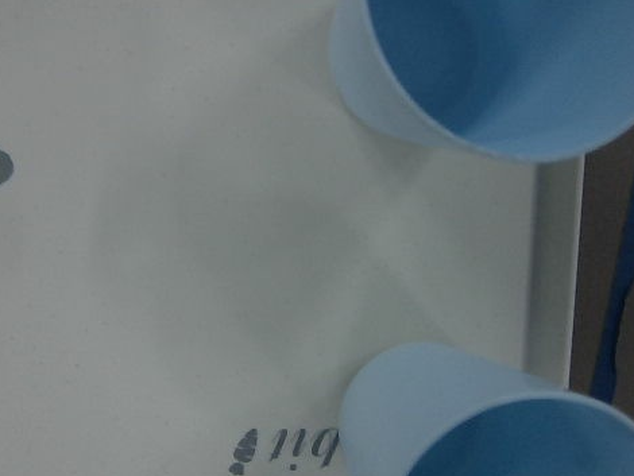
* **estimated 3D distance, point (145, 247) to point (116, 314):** 0.024m
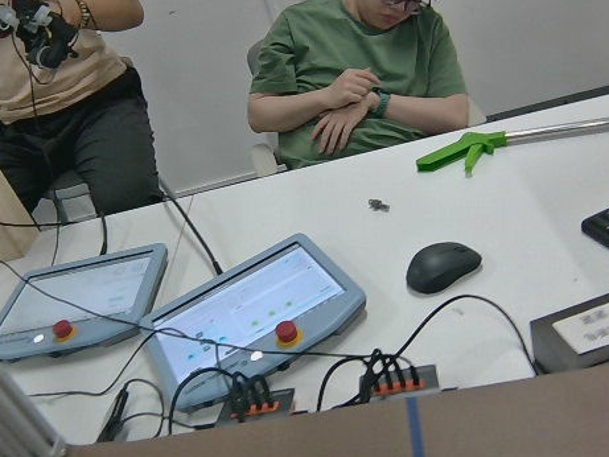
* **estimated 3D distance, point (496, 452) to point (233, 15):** 2.027m
